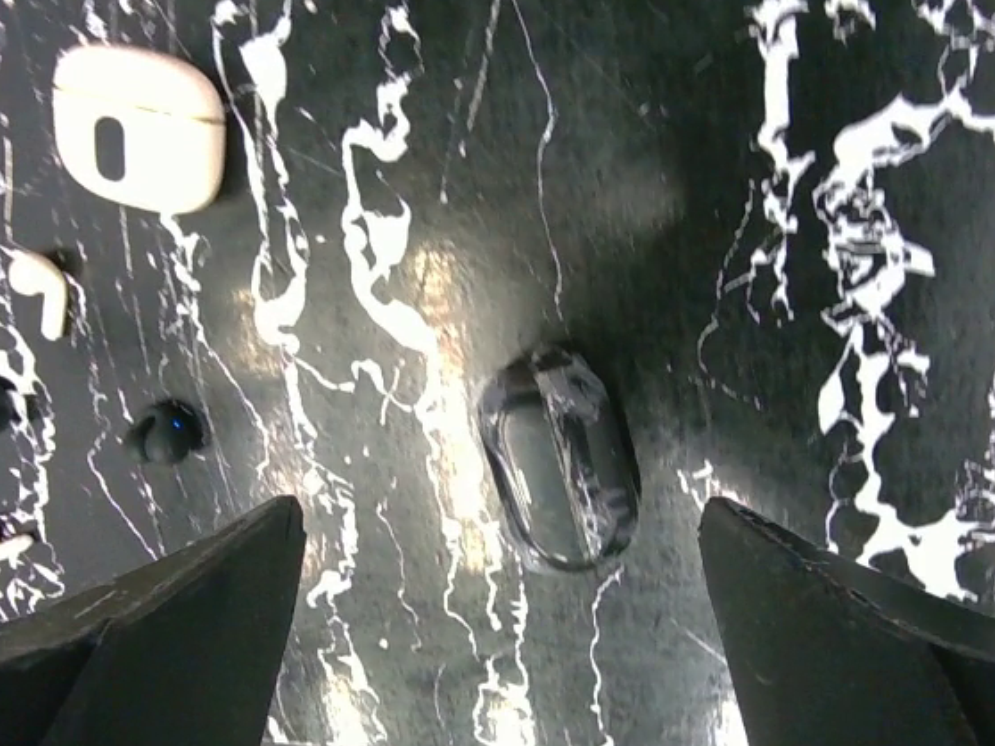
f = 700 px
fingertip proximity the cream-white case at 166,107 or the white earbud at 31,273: The cream-white case.
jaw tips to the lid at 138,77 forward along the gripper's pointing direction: 12.0 cm.
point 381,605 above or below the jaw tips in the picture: Below.
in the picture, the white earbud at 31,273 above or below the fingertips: Above.
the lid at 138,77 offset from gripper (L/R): 10.2 cm to the left.
